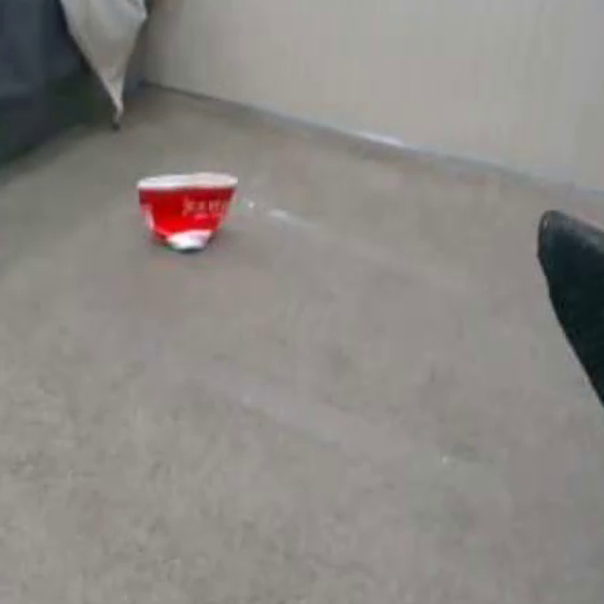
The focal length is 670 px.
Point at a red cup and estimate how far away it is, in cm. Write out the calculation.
Pixel: (185, 207)
Edge pixels: (144, 215), (228, 209)
Apparent span = √((228 − 144)² + (215 − 209)²) = 84 px
Actual span ≈ 13.2 cm
Distance from the camera = focal length × actual span ÷ apparent span = 670 × 13.2 ÷ 84 = 105.3 cm
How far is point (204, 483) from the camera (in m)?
0.667
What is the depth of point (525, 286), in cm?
100.5
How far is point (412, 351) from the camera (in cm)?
85.8
